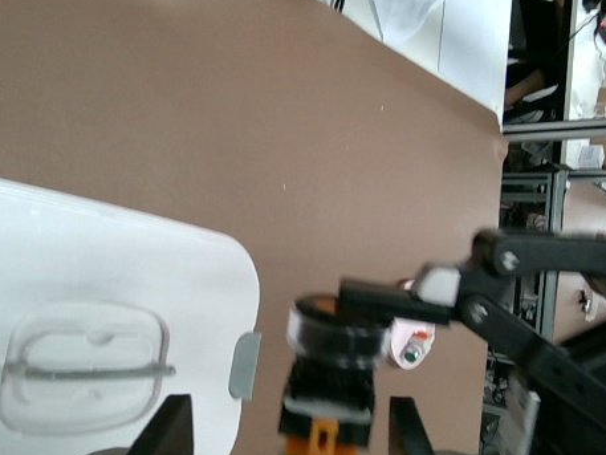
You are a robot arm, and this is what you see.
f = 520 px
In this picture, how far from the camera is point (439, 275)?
Roughly 169 mm.

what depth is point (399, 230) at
Roughly 989 mm.

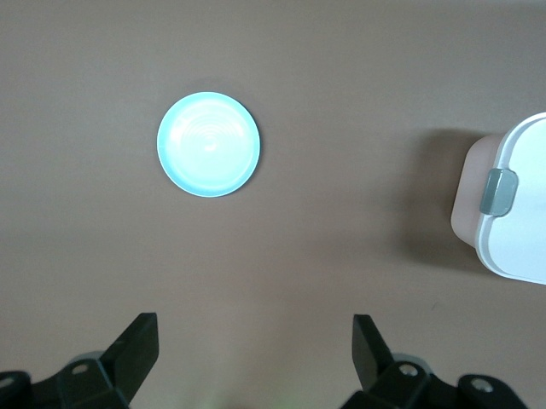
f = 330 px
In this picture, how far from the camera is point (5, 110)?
Roughly 603 mm.

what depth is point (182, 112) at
Roughly 585 mm.

